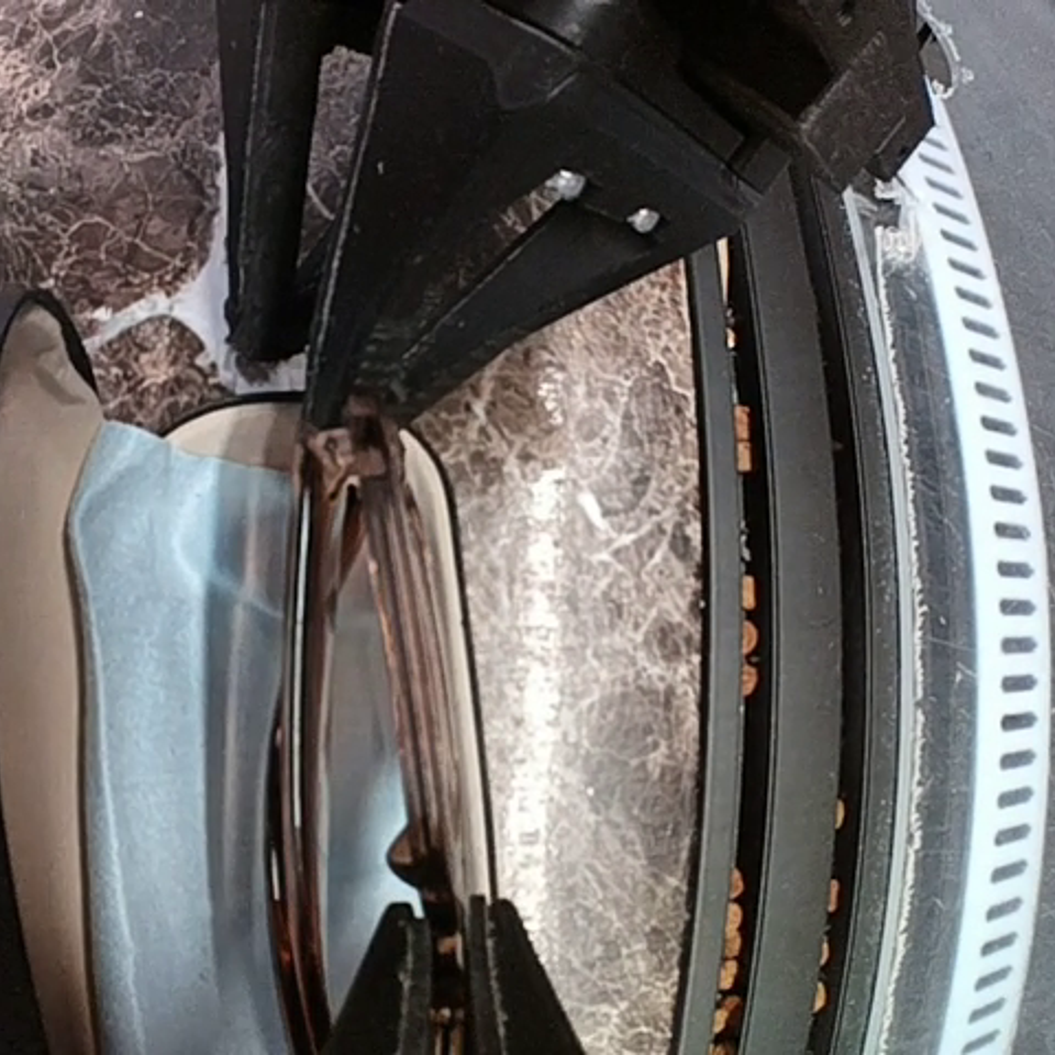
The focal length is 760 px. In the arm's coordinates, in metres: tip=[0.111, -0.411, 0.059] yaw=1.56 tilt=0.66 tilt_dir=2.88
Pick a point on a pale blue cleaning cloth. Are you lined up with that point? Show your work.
Pale blue cleaning cloth: pixel (176, 537)
Where the gripper would land if lowered vertically: (452, 930)
Offset right in the picture ~ -0.042 m
Offset up in the picture ~ 0.060 m
Picture right, in the arm's axes = (cos(yaw), sin(yaw)) = (cos(1.56), sin(1.56)) = (0.011, 1.000)
Picture up, in the arm's axes = (-sin(yaw), cos(yaw)) = (-1.000, 0.011)
Move = offset right * picture right + offset up * picture up = -0.042 * (0.011, 1.000) + 0.060 * (-1.000, 0.011) = (-0.060, -0.041) m
New position = tip + move = (0.111, -0.411) + (-0.060, -0.041) = (0.051, -0.452) m
Distance to move = sqrt((-0.060)**2 + (-0.041)**2) = 0.073 m
Lined up (within 0.02 m)? 0.073 >= 0.02, so no
